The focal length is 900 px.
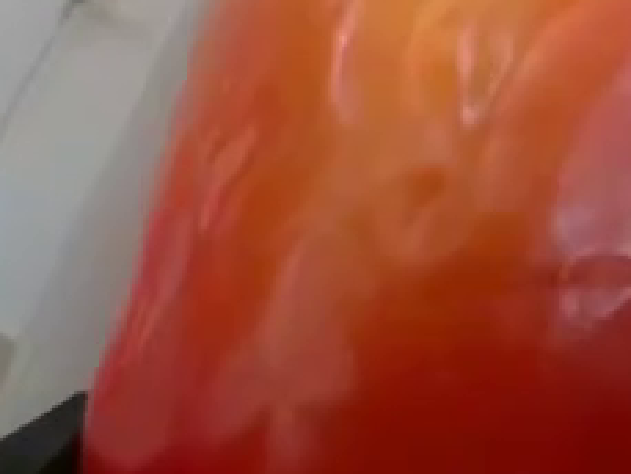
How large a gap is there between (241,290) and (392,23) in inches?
0.95

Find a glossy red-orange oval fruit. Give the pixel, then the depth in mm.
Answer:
(442, 186), 69 mm

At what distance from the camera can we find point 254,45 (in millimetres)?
75

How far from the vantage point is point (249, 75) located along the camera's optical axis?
7.4 cm

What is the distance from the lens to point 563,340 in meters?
0.069

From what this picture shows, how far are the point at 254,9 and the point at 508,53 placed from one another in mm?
22

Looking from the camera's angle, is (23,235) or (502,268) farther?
(23,235)

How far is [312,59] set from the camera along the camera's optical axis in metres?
0.072

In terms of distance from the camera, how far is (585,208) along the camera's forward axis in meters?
0.069

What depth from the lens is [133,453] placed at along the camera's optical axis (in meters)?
0.076

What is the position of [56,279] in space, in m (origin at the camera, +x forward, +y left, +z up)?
(0.117, 0.034, -0.006)

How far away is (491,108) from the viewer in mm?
69

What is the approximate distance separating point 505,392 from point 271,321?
0.74 inches

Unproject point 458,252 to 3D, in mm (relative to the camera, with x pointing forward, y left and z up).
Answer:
(68, -11, -1)

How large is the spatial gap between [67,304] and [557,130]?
2.84 inches

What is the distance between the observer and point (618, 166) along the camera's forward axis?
0.228ft

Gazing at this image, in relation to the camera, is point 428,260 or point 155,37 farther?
point 155,37
